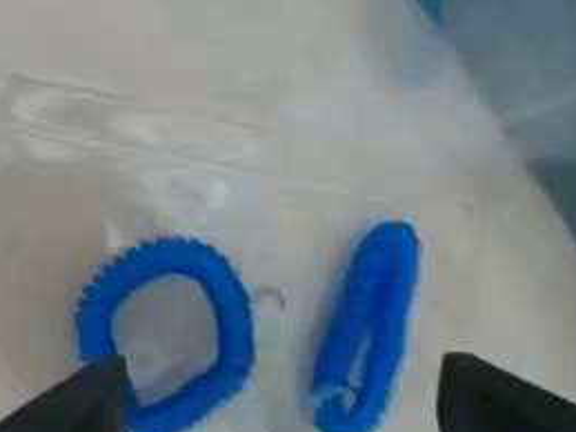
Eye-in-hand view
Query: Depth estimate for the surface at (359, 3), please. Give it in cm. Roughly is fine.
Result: ~22 cm
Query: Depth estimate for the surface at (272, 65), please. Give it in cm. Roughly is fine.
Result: ~21 cm
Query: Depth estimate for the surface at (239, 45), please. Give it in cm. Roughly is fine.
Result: ~21 cm
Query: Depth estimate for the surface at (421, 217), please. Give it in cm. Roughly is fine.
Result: ~23 cm
